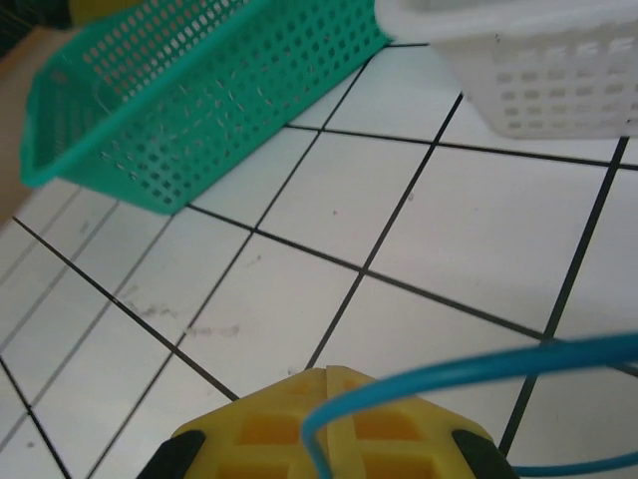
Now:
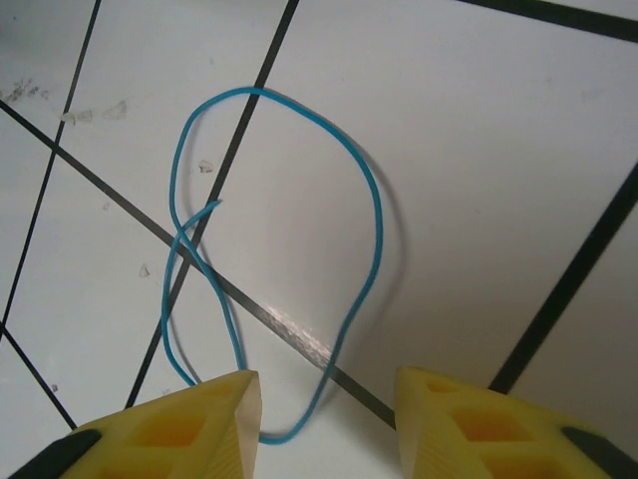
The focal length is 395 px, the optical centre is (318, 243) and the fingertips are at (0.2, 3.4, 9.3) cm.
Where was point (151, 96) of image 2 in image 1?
[258, 325]
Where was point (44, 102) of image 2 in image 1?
[172, 320]
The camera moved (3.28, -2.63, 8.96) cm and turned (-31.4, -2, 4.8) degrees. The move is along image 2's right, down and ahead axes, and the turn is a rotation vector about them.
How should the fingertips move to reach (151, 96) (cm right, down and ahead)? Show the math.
Same point in image 1: (258, 325)
Lens distortion: small
Without the rotation = (258, 325) rotated by (31.4, 2, -4.8) degrees = (268, 107)
Parallax in x = 268 − 151 = 117 px
Pixels from centre = 268 − 318 = -50 px
Depth = (focal length × move right − pixels from centre × move ahead) / parallax = (395 × 3.28 − (-50) × 8.96) / 117 = (1295.6 − (-448)) / 117 = 1743.6 / 117 = 14.9 cm
Right of the camera = (x − centre x) × depth / focal length = (151 − 318) × 14.9 / 395 = -6.3 cm
Down from the camera = (y − centre y) × depth / focal length = (96 − 243) × 14.9 / 395 = -5.5 cm
From the fingertips = (right, down, depth) − fingertips = (-6.3, -5.5, 14.9) − (0.2, 3.4, 9.3) = (-6.5, -8.9, 5.6) cm
Between the fingers? no
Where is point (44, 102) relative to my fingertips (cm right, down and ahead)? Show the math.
Same point in image 1: (172, 320)
Lens distortion: small
Without the rotation = (172, 320) rotated by (31.4, 2, -4.8) degrees = (180, 109)
Parallax in x = 180 − 44 = 136 px
Pixels from centre = 180 − 318 = -138 px
Depth = (focal length × move right − pixels from centre × move ahead) / parallax = (395 × 3.28 − (-138) × 8.96) / 136 = (1295.6 − (-1236.48)) / 136 = 2532.08 / 136 = 18.6 cm
Right of the camera ≈ -13.1 cm
Down from the camera ≈ -6.8 cm
From the fingertips = (right, down, depth) − fingertips = (-13.1, -6.8, 18.6) − (0.2, 3.4, 9.3) = (-13.3, -10.2, 9.3) cm
Between the fingers? no
